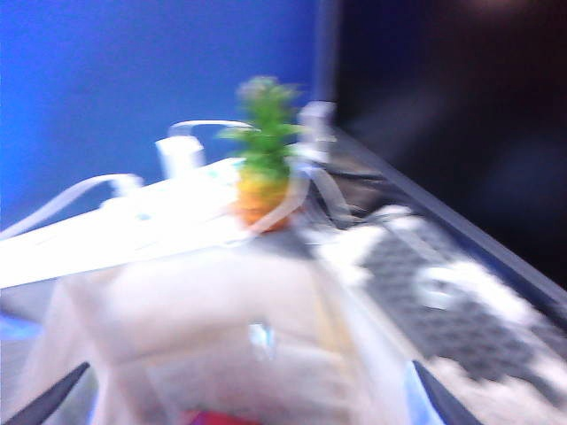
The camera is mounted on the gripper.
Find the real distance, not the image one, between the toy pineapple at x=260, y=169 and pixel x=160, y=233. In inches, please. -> That's roughly 7.2 in.
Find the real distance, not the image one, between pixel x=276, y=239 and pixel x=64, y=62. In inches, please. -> That's roughly 13.4 in.
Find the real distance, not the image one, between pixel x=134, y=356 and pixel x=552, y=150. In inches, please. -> That's roughly 16.8 in.
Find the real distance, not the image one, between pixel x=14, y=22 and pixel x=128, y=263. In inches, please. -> That's roughly 12.2 in.
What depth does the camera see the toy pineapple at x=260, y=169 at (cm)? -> 51.1 cm.
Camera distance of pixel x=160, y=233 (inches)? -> Somewhere near 22.8 in.
